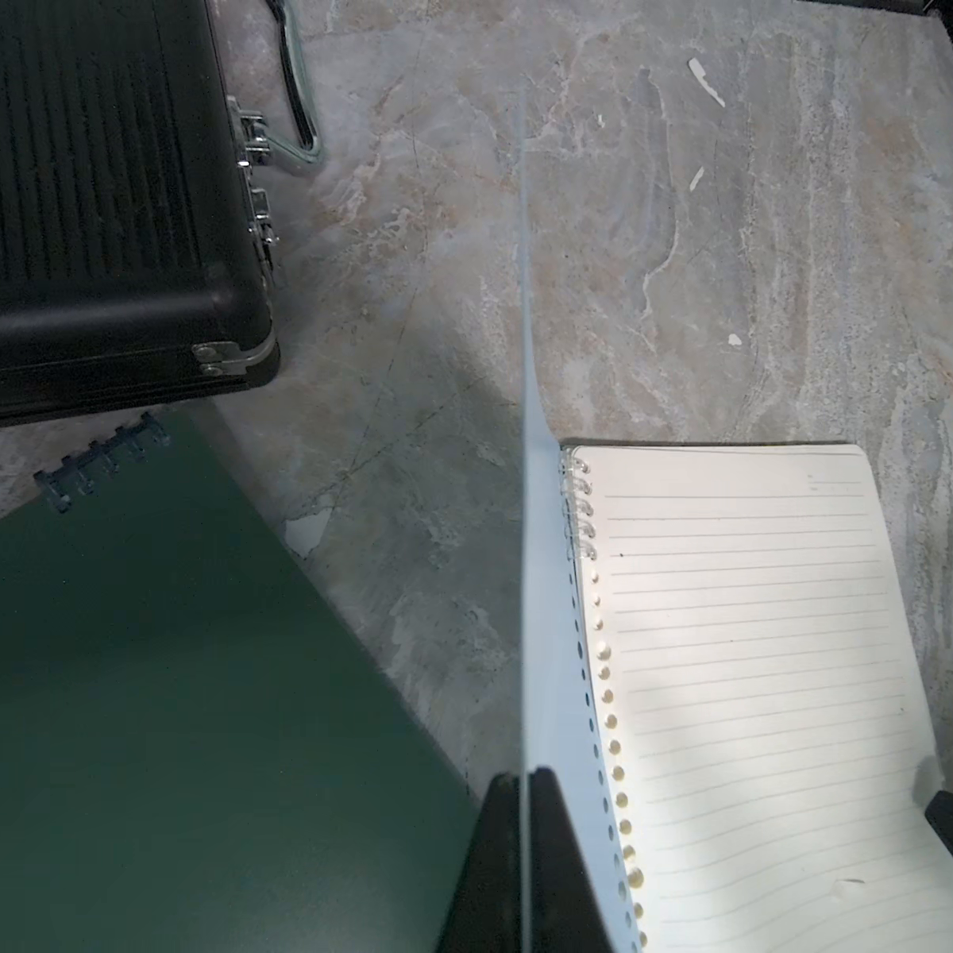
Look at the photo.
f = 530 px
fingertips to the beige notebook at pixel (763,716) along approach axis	0.113 m.
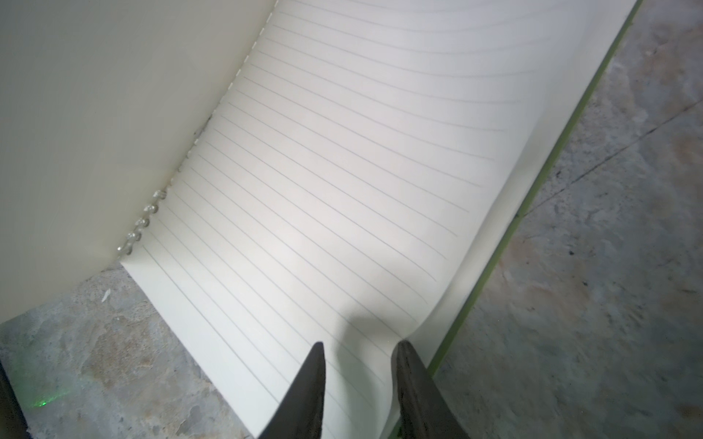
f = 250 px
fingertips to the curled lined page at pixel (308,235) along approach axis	0.041 m.
